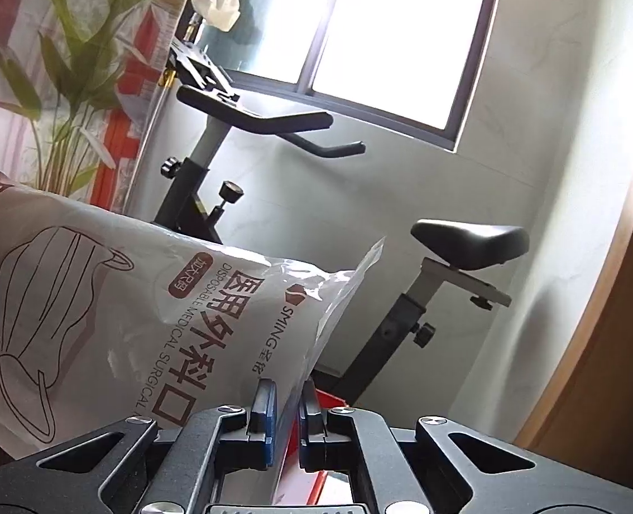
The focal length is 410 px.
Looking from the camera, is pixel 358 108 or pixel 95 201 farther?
pixel 358 108

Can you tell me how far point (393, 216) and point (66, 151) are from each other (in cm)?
80.9

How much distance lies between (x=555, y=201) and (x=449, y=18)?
703 millimetres

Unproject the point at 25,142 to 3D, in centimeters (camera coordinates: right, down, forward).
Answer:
(-46.7, -19.9, 54.3)

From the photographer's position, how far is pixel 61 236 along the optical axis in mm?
158

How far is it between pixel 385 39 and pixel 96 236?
4.256ft

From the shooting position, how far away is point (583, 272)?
1.887 ft

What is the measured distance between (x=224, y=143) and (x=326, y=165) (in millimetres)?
326

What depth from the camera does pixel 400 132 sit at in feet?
3.561

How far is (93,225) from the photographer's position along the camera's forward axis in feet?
0.526

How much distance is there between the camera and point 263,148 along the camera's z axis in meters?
1.186

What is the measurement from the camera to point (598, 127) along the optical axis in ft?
2.271

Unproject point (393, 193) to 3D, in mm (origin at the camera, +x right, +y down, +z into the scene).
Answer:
(206, -171, 1104)

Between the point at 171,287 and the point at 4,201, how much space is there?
0.359 ft

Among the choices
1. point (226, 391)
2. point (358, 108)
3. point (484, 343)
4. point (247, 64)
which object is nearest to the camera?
point (226, 391)

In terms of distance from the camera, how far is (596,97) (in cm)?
73.0

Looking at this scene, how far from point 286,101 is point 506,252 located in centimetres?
77.2

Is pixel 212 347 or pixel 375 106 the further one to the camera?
pixel 375 106

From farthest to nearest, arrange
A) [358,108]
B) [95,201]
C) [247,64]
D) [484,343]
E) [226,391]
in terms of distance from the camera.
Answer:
1. [247,64]
2. [358,108]
3. [484,343]
4. [95,201]
5. [226,391]

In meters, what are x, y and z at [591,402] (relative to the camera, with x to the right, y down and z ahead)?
(0.383, 0.188, 0.457)

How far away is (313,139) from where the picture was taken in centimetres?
113.6

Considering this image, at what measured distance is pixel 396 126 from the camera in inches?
47.13

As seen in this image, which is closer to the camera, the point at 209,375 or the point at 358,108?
the point at 209,375
